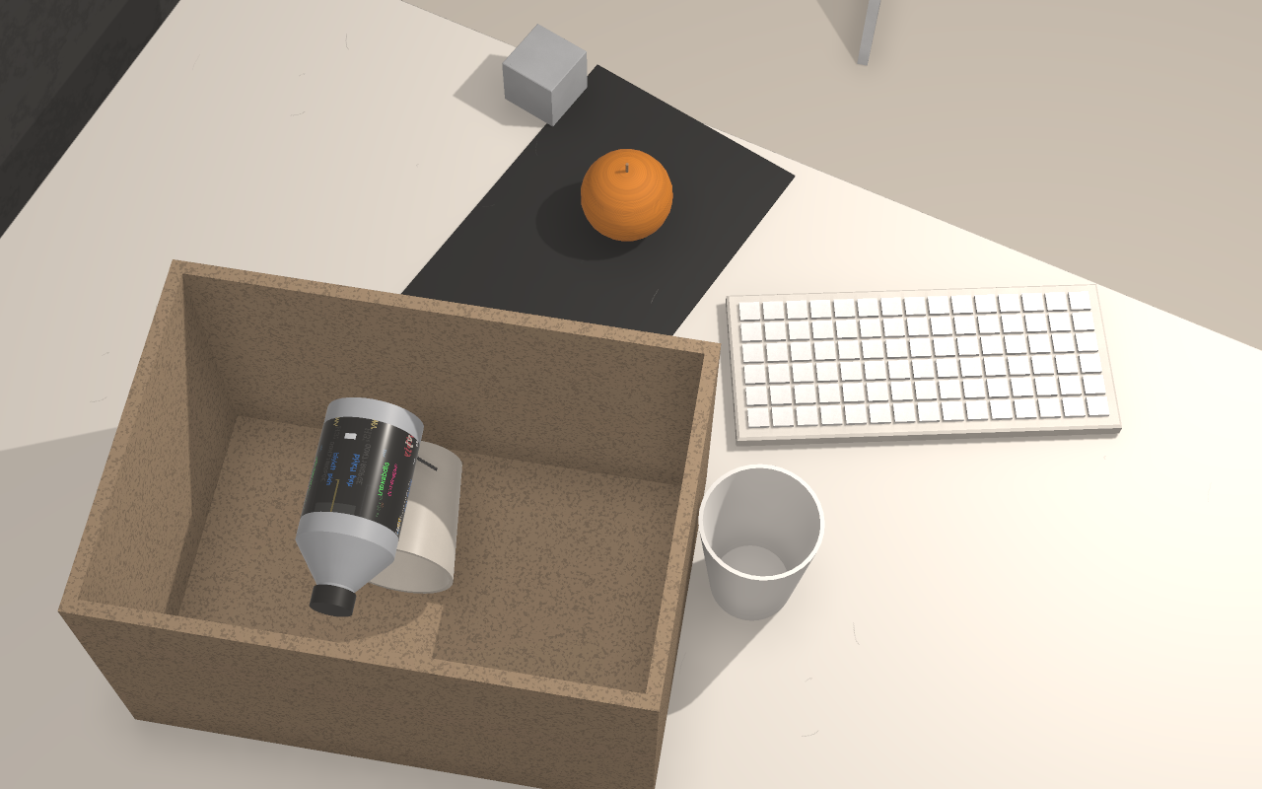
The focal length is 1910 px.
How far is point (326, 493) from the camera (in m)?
1.31
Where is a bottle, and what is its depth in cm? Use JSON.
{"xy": [356, 498], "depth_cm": 130.5}
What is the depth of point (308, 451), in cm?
148.6
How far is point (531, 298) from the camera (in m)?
1.55
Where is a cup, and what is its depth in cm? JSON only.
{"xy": [758, 537], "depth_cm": 144.2}
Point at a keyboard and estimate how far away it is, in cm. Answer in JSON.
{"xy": [920, 365], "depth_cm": 151.0}
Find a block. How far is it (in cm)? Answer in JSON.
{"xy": [544, 75], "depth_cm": 159.1}
